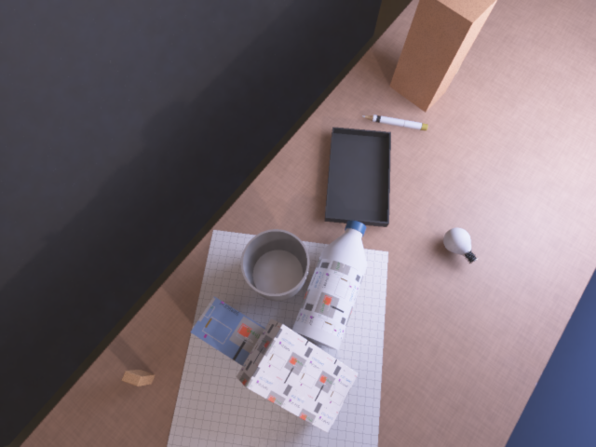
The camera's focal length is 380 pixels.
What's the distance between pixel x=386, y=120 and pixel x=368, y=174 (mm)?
108

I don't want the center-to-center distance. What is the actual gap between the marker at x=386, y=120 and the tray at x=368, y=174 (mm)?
24

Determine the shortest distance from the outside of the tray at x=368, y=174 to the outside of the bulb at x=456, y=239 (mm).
86

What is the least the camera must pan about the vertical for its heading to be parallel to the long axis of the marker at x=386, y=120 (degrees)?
79

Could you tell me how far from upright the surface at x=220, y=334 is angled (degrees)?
90

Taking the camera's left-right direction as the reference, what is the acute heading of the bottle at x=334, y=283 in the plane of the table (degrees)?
69

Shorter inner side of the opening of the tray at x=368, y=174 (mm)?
96

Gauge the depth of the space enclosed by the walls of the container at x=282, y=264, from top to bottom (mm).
80

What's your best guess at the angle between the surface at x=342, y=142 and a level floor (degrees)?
0

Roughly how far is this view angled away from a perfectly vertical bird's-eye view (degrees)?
19

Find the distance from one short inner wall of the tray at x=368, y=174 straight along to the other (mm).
162

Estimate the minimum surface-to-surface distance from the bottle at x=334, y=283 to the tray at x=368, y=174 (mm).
12

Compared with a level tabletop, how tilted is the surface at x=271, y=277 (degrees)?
0

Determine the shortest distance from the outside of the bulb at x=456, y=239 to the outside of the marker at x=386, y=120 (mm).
186

